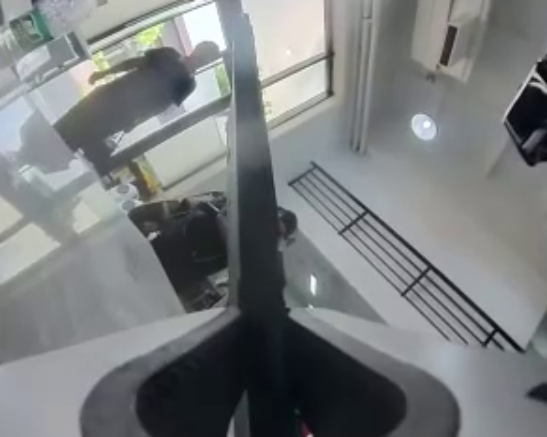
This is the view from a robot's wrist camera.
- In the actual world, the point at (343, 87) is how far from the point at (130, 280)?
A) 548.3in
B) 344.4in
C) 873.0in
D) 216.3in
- D) 216.3in
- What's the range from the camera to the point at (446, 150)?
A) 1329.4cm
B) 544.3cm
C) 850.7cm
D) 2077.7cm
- B) 544.3cm
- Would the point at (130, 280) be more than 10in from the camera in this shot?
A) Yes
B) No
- A) Yes
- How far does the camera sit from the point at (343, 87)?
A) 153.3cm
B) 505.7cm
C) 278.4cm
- B) 505.7cm
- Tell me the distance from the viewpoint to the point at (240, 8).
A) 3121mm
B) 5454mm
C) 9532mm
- A) 3121mm
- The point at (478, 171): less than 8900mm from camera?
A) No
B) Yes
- B) Yes
